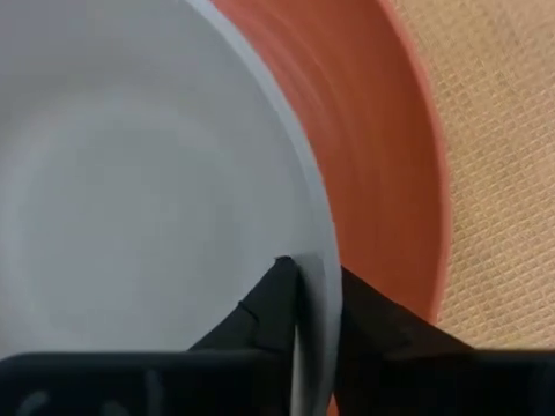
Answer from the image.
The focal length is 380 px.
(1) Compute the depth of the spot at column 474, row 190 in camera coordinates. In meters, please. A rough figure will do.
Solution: ~0.14 meters.
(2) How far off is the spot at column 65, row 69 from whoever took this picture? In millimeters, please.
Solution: ~116 millimeters.
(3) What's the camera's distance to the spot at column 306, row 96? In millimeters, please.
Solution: ~133 millimeters.
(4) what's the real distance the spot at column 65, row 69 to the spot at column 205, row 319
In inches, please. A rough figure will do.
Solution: ~4 inches.
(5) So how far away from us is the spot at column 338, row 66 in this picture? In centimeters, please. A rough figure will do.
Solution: ~13 centimeters.
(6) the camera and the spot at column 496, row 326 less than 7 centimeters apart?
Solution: No.
